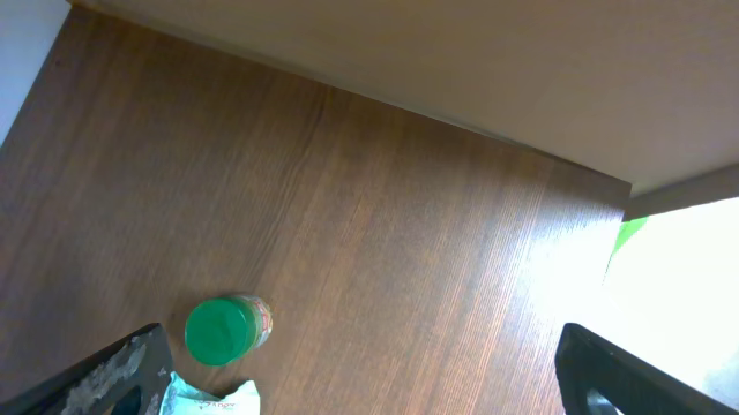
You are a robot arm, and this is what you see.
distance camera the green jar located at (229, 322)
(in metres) About 0.37 m.
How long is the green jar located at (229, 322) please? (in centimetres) I make the green jar located at (229, 322) about 9 cm.
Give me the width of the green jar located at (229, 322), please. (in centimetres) Probably around 6 cm.
